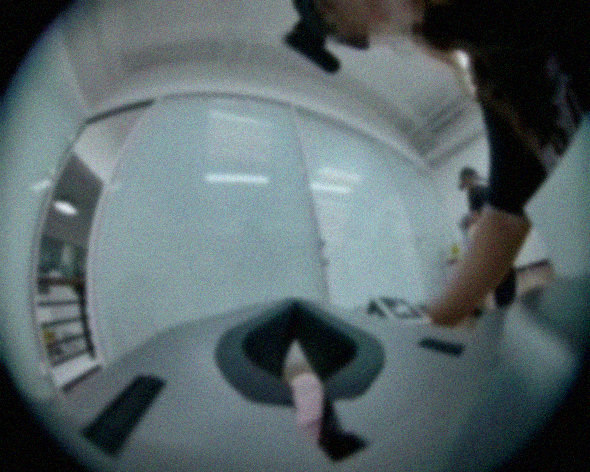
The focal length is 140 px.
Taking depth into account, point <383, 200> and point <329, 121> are 88.5 cm apart.
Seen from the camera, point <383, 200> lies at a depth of 96.8 cm.
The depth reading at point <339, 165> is 89.1 cm.
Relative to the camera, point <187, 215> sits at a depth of 49.2 cm.
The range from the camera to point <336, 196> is 78.9 cm.
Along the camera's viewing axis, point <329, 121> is 106.8 cm out.
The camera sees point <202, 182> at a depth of 54.5 cm.
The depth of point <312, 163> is 80.2 cm.
